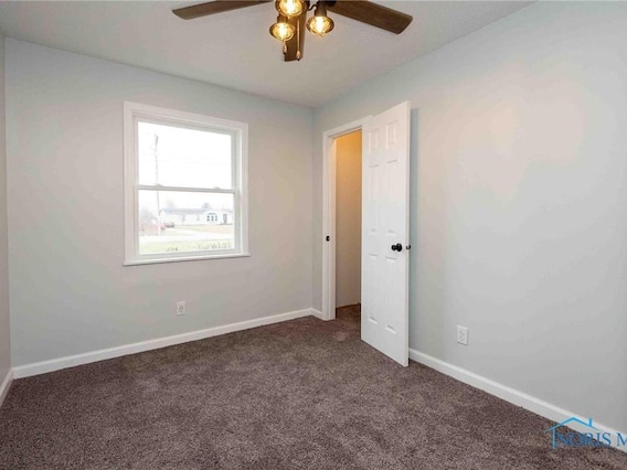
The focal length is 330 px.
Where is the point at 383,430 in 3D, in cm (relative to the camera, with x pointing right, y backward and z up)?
(39, -185, -109)

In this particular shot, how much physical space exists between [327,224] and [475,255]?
1789mm

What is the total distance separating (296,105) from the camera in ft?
12.6

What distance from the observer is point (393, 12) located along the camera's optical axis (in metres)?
1.64

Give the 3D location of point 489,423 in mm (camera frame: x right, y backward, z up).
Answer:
(1013, -1907, -1082)

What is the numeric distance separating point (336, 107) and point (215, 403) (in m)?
3.01

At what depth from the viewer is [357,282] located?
4547 millimetres

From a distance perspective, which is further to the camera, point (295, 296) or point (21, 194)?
point (295, 296)

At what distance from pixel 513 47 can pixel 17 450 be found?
3.63 m

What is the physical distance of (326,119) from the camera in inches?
149

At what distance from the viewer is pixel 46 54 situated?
2.54m

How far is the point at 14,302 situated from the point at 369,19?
3.07 metres

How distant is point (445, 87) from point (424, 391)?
2215 millimetres

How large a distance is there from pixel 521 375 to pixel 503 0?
2.31 m

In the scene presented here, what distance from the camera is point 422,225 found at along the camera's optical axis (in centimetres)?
272

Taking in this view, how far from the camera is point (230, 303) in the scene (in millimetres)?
3471

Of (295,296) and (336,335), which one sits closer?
(336,335)

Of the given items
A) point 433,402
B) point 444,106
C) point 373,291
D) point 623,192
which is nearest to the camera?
point 623,192

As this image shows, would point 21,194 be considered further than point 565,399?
Yes

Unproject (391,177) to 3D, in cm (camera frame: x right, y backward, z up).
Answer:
(65, -278, 49)

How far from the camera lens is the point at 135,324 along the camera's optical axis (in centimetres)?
296

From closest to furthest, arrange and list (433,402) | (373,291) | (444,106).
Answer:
1. (433,402)
2. (444,106)
3. (373,291)

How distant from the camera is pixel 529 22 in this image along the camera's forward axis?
2041mm
